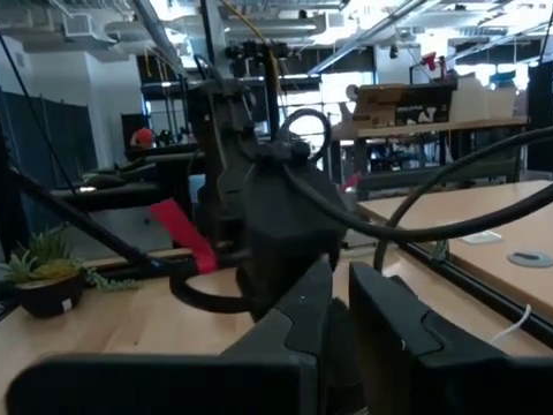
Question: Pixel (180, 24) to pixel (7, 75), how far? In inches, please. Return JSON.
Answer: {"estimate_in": 96.4}

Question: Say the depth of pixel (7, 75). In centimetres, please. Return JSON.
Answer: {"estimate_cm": 535.8}

